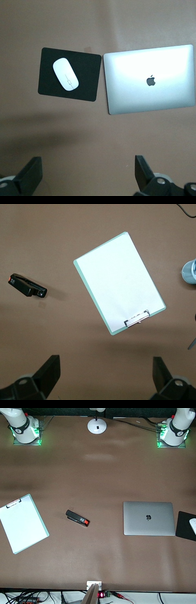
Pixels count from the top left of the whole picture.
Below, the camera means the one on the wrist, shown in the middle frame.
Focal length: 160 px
The arm brings its fingertips to the clipboard at <119, 282> by translating the gripper 1.8 cm to the right, 8.6 cm up and 41.4 cm forward.
